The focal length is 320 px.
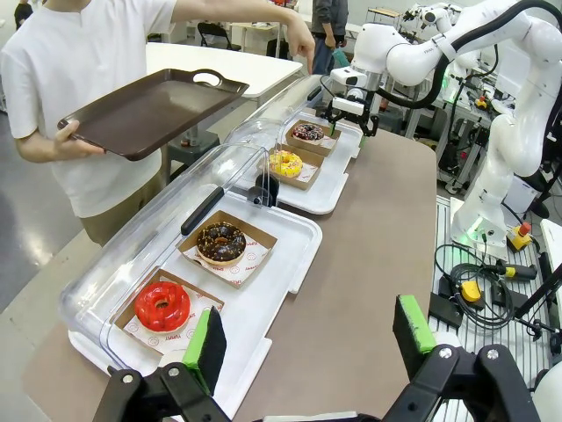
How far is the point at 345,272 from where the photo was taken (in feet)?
1.979

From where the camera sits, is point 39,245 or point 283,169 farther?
point 39,245

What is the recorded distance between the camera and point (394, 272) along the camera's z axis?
2.020 ft

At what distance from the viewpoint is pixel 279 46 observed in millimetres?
3225

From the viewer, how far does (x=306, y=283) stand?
57.5cm

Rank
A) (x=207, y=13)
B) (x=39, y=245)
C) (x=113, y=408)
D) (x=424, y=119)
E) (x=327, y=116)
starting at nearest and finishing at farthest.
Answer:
(x=113, y=408), (x=207, y=13), (x=327, y=116), (x=39, y=245), (x=424, y=119)

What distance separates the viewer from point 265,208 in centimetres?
67.2

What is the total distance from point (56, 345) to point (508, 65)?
8.608 ft

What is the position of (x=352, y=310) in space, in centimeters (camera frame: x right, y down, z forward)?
(12.9, 17.1, 54.4)

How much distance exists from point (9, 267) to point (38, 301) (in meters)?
0.375

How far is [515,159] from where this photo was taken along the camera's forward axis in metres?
0.684

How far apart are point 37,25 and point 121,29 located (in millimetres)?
209

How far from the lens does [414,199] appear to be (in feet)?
2.618

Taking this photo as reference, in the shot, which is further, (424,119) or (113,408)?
(424,119)

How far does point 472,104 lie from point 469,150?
42.4 centimetres

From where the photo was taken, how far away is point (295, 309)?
0.534 m

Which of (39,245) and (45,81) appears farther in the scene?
(39,245)

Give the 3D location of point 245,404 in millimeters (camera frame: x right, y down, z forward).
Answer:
(-51, 276, 406)

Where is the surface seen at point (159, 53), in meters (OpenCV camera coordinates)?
(-0.706, -0.946, 1.603)

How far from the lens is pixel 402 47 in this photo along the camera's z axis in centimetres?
63.5

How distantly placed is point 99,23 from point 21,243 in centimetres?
170.3

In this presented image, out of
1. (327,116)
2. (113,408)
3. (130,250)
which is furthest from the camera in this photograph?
(327,116)
